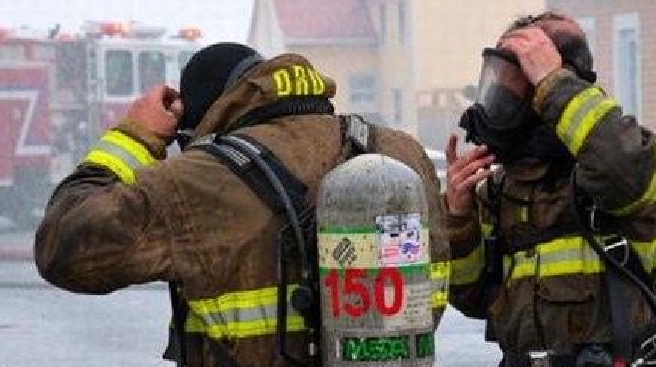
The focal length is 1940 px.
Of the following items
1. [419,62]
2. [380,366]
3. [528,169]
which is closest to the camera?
[380,366]

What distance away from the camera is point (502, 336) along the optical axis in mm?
4021

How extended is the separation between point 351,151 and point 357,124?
0.09 m

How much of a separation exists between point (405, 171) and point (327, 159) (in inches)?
10.0

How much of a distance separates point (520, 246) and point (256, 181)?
2.29 ft

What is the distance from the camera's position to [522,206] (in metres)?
4.02

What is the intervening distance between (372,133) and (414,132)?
122 feet

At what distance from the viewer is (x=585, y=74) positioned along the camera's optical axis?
159 inches

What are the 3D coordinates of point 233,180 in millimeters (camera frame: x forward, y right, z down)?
(3561, -174, -6)

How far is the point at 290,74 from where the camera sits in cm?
371

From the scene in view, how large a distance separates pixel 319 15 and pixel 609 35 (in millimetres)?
24348

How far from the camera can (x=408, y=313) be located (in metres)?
3.42

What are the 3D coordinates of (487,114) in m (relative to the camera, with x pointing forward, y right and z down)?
(4.01, 0.33, -0.14)

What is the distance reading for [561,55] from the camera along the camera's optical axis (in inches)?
159

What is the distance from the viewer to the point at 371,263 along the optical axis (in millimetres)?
3394

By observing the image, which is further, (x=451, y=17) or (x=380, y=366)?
(x=451, y=17)

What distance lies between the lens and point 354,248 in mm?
3402

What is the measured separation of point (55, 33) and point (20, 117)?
153 centimetres

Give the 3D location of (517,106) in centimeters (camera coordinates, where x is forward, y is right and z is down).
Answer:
(399, 39, -16)

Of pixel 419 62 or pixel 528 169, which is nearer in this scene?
pixel 528 169

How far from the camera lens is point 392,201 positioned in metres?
3.42

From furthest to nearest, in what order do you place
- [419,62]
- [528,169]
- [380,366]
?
[419,62] > [528,169] > [380,366]

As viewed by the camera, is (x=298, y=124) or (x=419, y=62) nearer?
(x=298, y=124)
